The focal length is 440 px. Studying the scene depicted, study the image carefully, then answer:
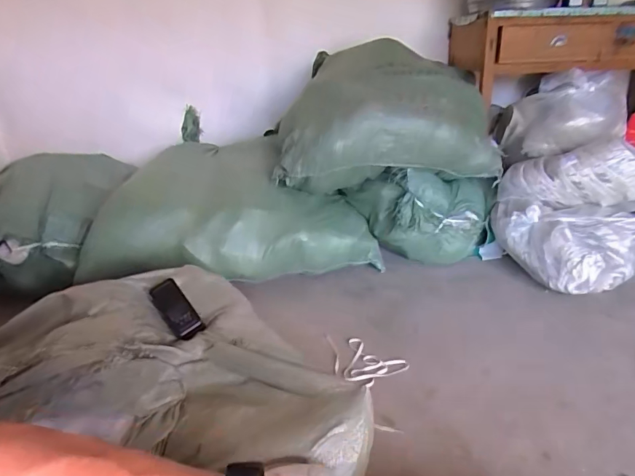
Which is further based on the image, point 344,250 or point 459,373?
point 344,250

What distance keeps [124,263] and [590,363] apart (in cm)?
127.7

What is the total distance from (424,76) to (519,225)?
0.587 m

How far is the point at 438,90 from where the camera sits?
1.468m

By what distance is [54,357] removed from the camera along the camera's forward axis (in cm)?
70.7

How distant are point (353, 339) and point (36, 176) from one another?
1.406 m

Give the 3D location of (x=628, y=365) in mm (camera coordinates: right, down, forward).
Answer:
(714, 292, 957)

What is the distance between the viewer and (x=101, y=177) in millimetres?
1749

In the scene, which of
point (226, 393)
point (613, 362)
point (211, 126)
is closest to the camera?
point (226, 393)

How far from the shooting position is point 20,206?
5.134 ft

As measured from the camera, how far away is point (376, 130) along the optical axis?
1.377 m

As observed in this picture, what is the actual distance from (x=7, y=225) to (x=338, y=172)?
105.6 centimetres

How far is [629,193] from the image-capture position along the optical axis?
4.163ft

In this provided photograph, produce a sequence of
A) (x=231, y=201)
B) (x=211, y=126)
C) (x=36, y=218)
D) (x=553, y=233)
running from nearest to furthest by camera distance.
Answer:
1. (x=553, y=233)
2. (x=36, y=218)
3. (x=231, y=201)
4. (x=211, y=126)

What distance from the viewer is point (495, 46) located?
1.556 metres

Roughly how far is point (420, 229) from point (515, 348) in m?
0.513

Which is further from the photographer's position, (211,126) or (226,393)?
(211,126)

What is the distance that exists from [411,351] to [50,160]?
1651 mm

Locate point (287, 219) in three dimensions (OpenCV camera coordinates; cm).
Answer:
(-8.9, -5.7, 134.6)

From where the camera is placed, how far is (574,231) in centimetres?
127.1

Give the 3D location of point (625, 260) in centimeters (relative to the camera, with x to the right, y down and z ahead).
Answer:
(89.0, 6.6, 120.4)

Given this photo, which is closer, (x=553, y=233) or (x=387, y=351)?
(x=387, y=351)

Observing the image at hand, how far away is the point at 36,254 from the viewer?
4.578 feet
